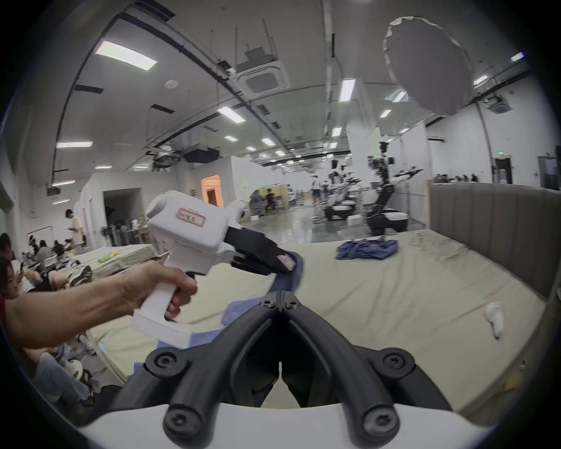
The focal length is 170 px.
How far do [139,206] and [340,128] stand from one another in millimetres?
9530

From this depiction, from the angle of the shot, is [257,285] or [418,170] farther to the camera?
[418,170]

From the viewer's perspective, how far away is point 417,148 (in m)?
2.045

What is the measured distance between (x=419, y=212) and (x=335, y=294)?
313.3 cm

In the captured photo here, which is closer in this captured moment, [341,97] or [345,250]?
[345,250]

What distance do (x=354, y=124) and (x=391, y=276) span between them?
663.9 centimetres

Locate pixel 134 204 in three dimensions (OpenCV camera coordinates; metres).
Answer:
(-6.301, -0.870, 5.345)

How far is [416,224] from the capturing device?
8.192 feet

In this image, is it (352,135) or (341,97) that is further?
(352,135)

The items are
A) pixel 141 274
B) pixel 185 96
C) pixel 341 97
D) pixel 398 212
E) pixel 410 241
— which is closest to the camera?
pixel 141 274

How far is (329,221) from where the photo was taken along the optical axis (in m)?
4.258

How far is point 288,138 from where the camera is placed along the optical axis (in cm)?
850.6

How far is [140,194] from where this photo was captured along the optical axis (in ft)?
17.596

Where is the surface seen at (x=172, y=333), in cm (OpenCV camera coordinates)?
(-14.9, 14.9, 16.4)

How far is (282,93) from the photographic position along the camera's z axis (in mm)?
5611

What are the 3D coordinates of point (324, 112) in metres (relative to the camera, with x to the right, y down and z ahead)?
(2.122, -5.489, 6.727)

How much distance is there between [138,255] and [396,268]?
2.173 metres

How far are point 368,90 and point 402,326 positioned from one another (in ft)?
27.550

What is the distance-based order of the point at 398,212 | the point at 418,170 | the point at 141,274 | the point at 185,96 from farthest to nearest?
the point at 185,96 → the point at 398,212 → the point at 418,170 → the point at 141,274

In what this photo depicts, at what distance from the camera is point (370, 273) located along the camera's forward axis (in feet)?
2.062

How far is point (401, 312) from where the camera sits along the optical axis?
0.363 m

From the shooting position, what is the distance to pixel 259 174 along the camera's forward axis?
26.439ft

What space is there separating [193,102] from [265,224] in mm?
5625
